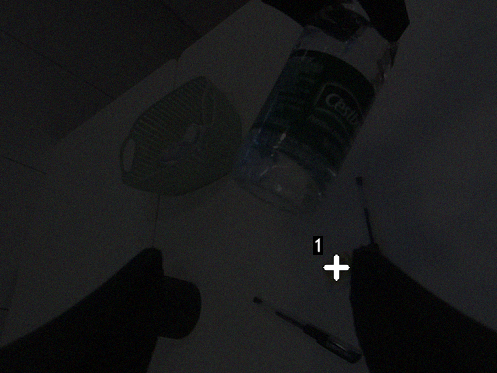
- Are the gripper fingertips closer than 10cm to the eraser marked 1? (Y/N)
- N
